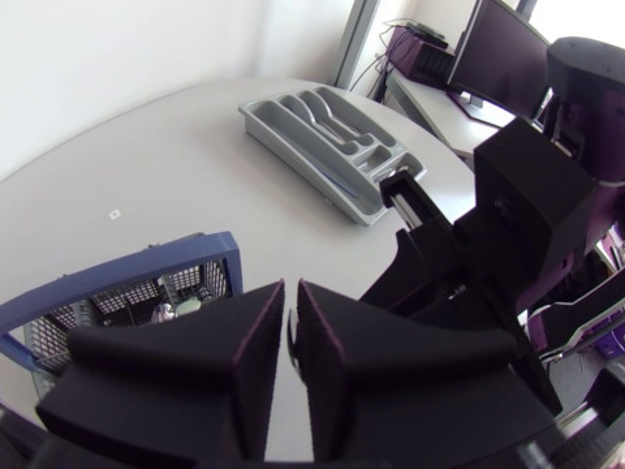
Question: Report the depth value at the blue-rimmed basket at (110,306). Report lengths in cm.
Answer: approximately 27.9 cm

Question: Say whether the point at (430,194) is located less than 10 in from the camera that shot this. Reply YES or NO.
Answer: NO

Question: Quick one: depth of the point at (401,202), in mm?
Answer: approximately 168 mm

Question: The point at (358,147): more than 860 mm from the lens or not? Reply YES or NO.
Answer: NO

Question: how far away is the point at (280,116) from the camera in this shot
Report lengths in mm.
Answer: approximately 600 mm

